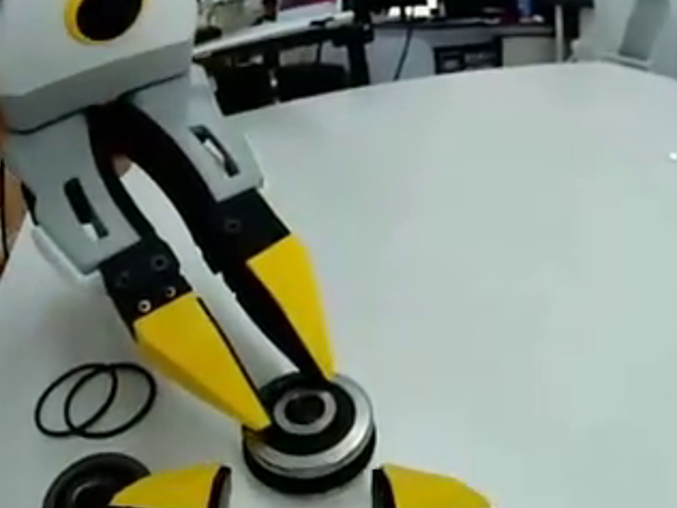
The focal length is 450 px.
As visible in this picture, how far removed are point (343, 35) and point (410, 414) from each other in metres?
0.647

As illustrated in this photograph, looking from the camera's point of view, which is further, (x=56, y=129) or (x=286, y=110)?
(x=286, y=110)

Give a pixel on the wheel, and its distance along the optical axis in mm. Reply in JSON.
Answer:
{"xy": [311, 431], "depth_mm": 128}

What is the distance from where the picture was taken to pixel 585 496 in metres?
0.114

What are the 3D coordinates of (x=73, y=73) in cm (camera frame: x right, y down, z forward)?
(-8.3, -5.7, 11.7)

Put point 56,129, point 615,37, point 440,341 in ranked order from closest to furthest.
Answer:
point 56,129 → point 440,341 → point 615,37

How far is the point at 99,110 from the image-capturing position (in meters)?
0.149

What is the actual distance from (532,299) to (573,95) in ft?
1.513

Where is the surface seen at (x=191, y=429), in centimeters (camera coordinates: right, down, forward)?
(-5.4, 6.6, 15.4)

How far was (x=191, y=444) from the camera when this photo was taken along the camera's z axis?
0.148 meters

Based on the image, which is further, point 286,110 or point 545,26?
point 545,26

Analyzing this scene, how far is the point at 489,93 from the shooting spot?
54.6 centimetres

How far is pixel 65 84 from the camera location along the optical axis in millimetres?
119

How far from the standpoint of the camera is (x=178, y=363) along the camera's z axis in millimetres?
118

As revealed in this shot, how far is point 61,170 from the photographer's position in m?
0.127

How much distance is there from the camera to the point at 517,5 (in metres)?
1.986

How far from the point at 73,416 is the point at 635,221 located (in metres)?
0.325

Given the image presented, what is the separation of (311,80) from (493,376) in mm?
2174
